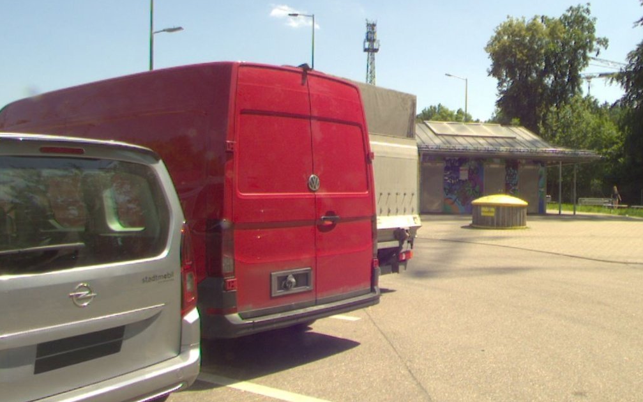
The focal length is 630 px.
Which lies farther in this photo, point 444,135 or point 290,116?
point 444,135

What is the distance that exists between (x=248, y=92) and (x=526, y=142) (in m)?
26.4

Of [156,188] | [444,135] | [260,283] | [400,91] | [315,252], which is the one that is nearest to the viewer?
[156,188]

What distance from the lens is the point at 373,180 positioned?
624 cm

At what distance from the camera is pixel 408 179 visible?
9255 mm

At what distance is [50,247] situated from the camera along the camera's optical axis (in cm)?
343

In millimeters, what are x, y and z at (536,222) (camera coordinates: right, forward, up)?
(8308, 23435, -827)

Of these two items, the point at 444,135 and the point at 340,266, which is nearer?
the point at 340,266

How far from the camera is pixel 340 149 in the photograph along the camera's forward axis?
19.3 ft

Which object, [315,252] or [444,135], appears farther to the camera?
[444,135]

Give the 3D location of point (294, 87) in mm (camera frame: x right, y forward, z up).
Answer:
(-225, 5523, 951)

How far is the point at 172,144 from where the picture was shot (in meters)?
5.55

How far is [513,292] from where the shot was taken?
9005 mm

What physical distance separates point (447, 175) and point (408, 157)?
20090 millimetres

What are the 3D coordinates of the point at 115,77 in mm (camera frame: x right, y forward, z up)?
(-1954, 6397, 1143)

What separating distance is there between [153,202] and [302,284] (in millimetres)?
1795

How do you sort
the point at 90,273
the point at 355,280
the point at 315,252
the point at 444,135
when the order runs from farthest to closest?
1. the point at 444,135
2. the point at 355,280
3. the point at 315,252
4. the point at 90,273

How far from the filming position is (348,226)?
232 inches

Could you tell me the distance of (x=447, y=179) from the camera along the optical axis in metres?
28.9

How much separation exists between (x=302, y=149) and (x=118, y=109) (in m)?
1.86

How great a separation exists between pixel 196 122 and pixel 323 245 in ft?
4.81

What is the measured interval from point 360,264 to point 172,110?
2.15 metres

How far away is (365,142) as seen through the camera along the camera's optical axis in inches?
243
